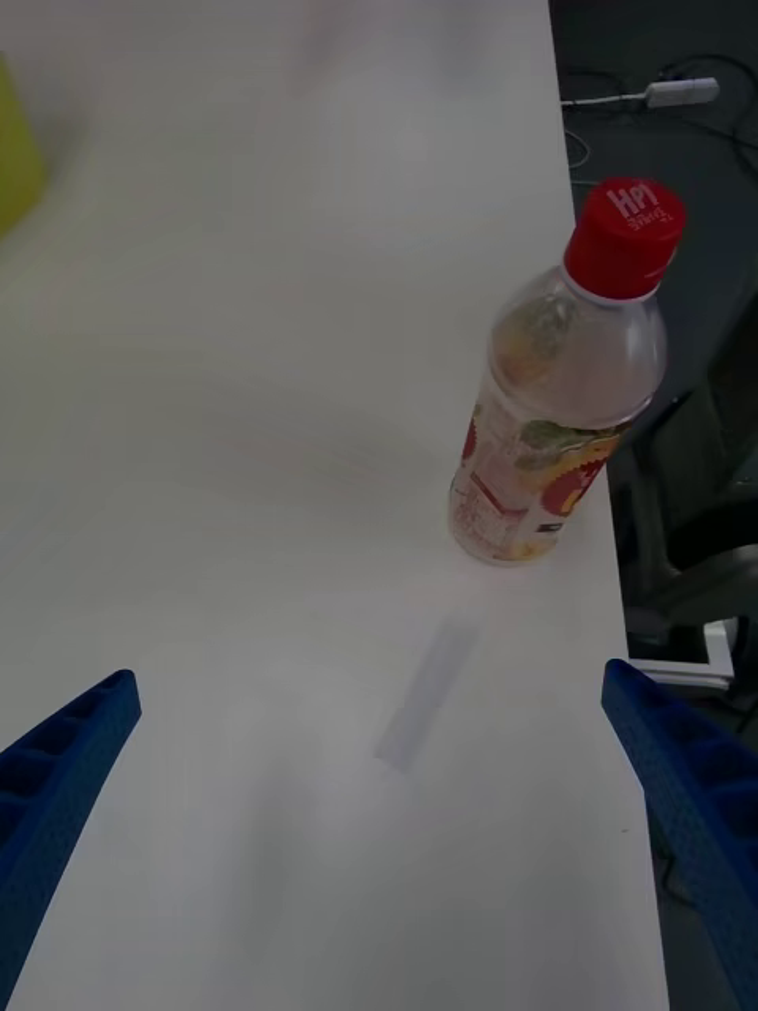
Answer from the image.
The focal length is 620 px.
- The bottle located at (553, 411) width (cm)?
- 6.4 cm
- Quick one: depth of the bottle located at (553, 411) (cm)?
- 22.7 cm
